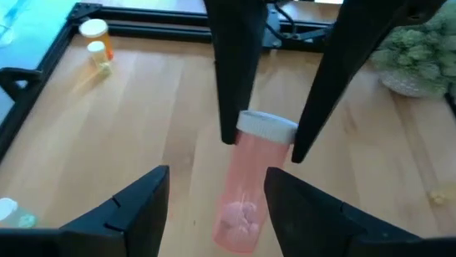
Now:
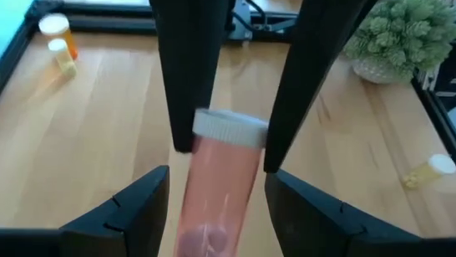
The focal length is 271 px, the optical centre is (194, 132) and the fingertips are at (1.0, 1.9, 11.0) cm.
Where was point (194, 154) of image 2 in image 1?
[236, 145]
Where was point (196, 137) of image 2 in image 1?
[238, 133]
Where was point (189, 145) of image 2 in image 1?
[233, 138]
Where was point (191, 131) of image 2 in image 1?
[235, 127]
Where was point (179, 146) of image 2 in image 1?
[225, 139]
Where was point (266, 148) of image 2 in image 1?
[295, 144]
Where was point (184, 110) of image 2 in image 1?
[230, 110]
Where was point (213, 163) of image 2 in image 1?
[250, 153]
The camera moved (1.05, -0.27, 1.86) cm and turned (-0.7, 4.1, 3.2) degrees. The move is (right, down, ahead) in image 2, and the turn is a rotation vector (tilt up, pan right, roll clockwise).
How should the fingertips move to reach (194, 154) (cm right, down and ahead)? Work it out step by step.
In image 1: (236, 145)
Lens distortion: small
Corrected for the turn = (236, 145) rotated by (0.7, -4.1, -3.2) degrees = (217, 140)
Disparity in x = 217 − 194 = 23 px
Pixels from centre = 217 − 194 = 23 px
Depth = (focal length × move right − pixels from centre × move ahead) / disparity = (271 × 1.05 − 23 × 1.86) / 23 = (284.55 − 42.78) / 23 = 241.77 / 23 = 10.5 cm
Right of the camera = (x − centre x) × depth / focal length = (194 − 194) × 10.5 / 271 = 0.0 cm
Down from the camera = (y − centre y) × depth / focal length = (154 − 132) × 10.5 / 271 = 0.9 cm
Offset = (right, down, depth) − fingertips = (0.0, 0.9, 10.5) − (1.0, 1.9, 11.0) = (-1.0, -1.0, -0.5) cm
Is that point where the fingertips would close? maybe
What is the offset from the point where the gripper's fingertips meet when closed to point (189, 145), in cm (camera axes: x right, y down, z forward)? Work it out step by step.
In image 1: (233, 138)
Lens distortion: small
Corrected for the turn = (233, 138) rotated by (0.7, -4.1, -3.2) degrees = (214, 133)
Disparity in x = 214 − 189 = 25 px
Pixels from centre = 214 − 194 = 20 px
Depth = (focal length × move right − pixels from centre × move ahead) / disparity = (271 × 1.05 − 20 × 1.86) / 25 = (284.55 − 37.2) / 25 = 247.35 / 25 = 9.9 cm
Right of the camera = (x − centre x) × depth / focal length = (189 − 194) × 9.9 / 271 = -0.2 cm
Down from the camera = (y − centre y) × depth / focal length = (145 − 132) × 9.9 / 271 = 0.5 cm
Offset = (right, down, depth) − fingertips = (-0.2, 0.5, 9.9) − (1.0, 1.9, 11.0) = (-1.2, -1.4, -1.1) cm
Is that point where the fingertips would close? maybe
